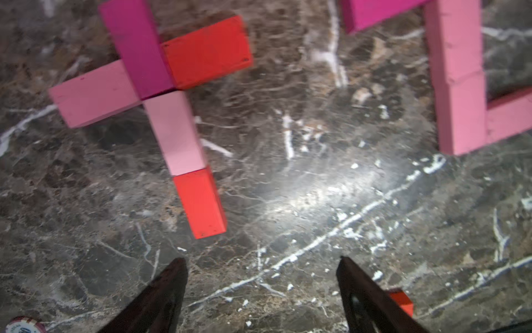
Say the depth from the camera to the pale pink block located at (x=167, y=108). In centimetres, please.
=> 14.6
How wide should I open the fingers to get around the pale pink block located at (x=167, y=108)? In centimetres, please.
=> 3.2
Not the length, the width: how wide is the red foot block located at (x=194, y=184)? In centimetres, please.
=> 3.2
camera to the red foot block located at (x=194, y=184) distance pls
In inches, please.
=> 6.3
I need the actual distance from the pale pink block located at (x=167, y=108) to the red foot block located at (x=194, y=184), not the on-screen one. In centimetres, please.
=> 6.2
